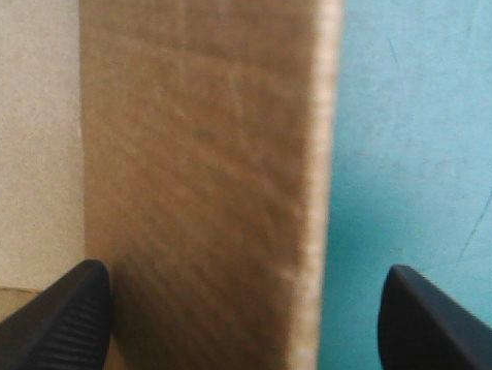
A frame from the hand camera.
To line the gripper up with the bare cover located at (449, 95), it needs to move 7 cm to the right.
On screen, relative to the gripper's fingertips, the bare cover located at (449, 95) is higher.
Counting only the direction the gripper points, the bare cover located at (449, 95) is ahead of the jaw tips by 6 cm.
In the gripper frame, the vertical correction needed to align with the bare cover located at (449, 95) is 4 cm up.
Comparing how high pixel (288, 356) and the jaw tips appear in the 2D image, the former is lower.
